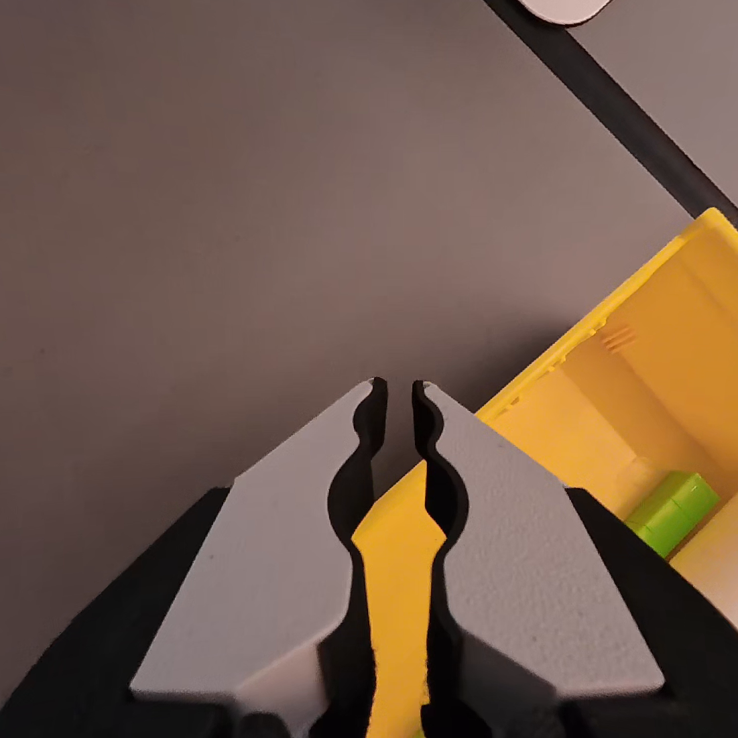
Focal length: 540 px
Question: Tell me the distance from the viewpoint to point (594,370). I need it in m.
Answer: approximately 0.288 m

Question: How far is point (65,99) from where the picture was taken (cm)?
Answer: approximately 31.0 cm

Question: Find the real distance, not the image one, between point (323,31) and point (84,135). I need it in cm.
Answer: approximately 13.8 cm

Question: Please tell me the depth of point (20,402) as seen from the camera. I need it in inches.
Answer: approximately 11.1 in

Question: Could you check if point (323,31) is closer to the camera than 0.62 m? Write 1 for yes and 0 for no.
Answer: 1

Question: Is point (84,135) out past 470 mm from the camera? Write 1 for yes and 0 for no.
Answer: 0

